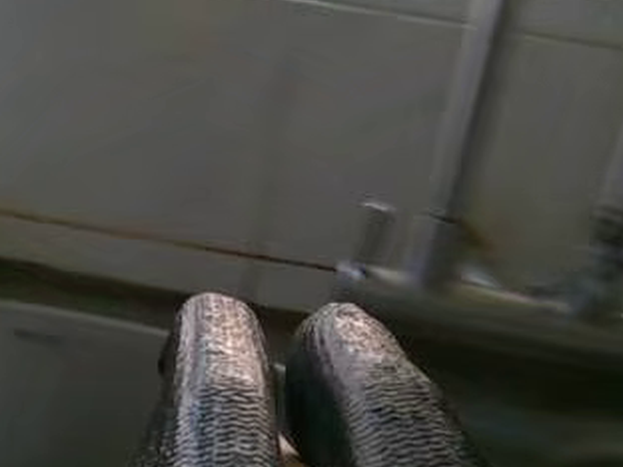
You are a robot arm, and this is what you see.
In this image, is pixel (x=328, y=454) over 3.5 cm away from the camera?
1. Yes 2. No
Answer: 1.
